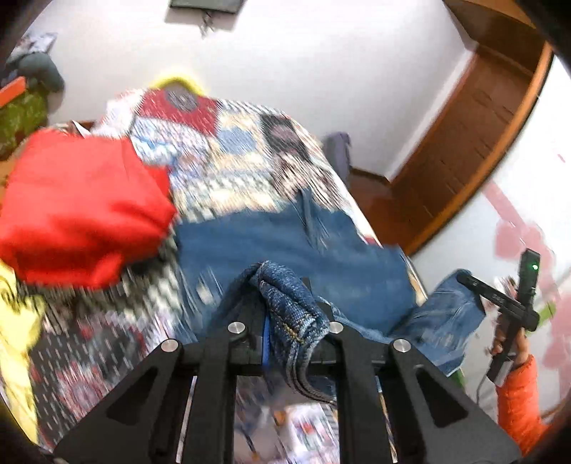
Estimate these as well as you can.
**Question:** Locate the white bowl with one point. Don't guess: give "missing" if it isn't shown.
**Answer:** missing

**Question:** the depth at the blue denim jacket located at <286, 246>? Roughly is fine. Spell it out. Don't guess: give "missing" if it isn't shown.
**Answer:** thirty-seven centimetres

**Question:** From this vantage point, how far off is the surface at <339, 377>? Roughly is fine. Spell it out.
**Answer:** six centimetres

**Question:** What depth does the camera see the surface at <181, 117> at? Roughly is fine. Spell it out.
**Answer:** forty-eight centimetres

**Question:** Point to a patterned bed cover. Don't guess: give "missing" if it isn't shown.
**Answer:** <228, 160>

